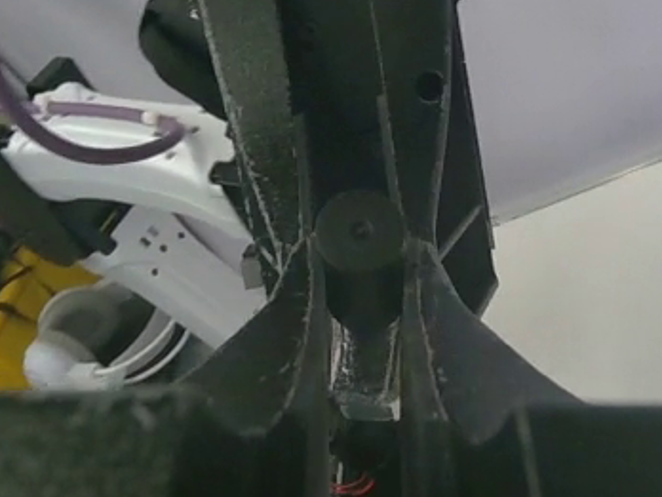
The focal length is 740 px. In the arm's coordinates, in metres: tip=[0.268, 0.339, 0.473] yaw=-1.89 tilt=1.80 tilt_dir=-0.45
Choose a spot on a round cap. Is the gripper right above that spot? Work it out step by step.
Round cap: pixel (360, 231)
Where the gripper would land: below the picture
Offset right in the picture ≈ 0.008 m
Offset up in the picture ≈ -0.014 m (measured parallel to the ground, though from here the point appears above the landing spot)
Picture right, in the arm's axes = (cos(yaw), sin(yaw)) = (cos(-1.89), sin(-1.89)) = (-0.314, -0.949)
Picture up, in the arm's axes = (-sin(yaw), cos(yaw)) = (0.949, -0.314)
Move = offset right × picture right + offset up × picture up = 0.008 × (-0.314, -0.949) + (-0.014) × (0.949, -0.314) = (-0.016, -0.003) m
Target = tip + move = (0.268, 0.339) + (-0.016, -0.003) = (0.252, 0.336) m
Length of the move = √((-0.016)² + (-0.003)²) = 0.016 m
Lined up (within 0.02 m)? 0.016 < 0.02, so yes
